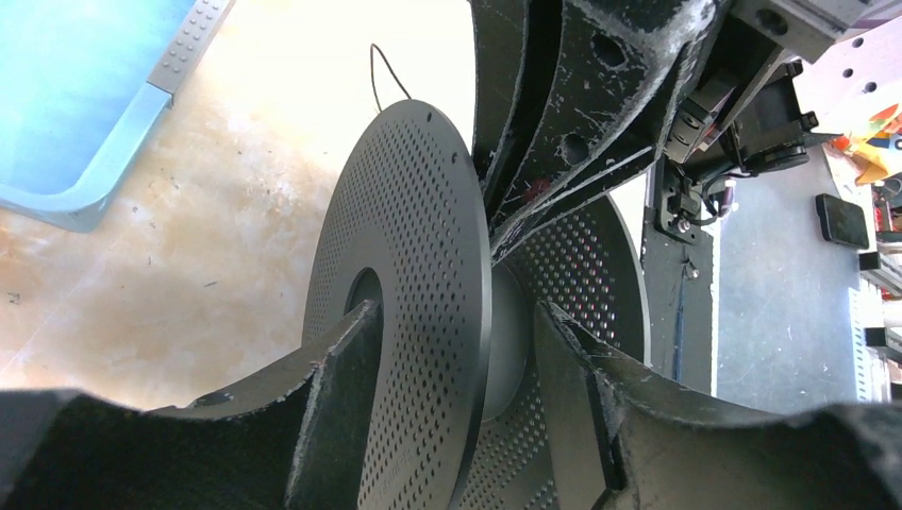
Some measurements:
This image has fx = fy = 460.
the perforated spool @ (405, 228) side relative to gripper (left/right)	Left
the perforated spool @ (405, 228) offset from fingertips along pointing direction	1.4 in
